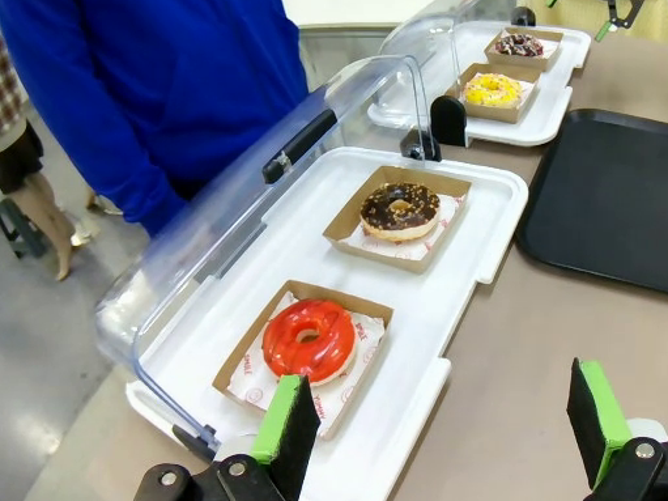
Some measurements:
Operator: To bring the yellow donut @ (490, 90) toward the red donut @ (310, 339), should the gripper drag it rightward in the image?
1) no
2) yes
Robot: 1
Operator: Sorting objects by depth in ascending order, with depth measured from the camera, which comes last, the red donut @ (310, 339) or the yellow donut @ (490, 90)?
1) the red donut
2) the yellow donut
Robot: 2
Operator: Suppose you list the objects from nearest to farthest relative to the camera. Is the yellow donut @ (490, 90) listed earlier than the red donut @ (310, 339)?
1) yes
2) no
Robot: 2
